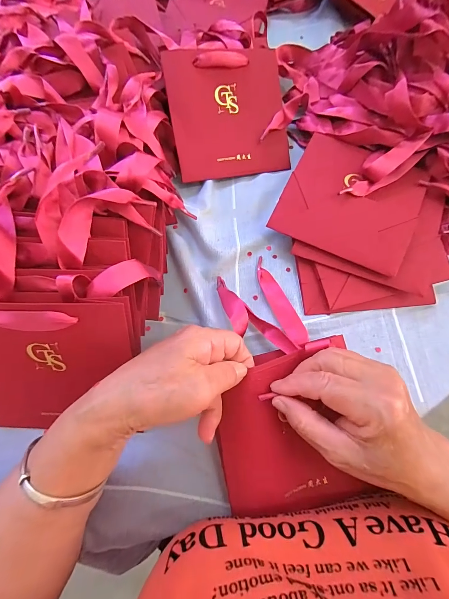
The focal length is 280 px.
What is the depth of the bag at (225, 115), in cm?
34.0
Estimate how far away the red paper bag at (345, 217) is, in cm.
31.1
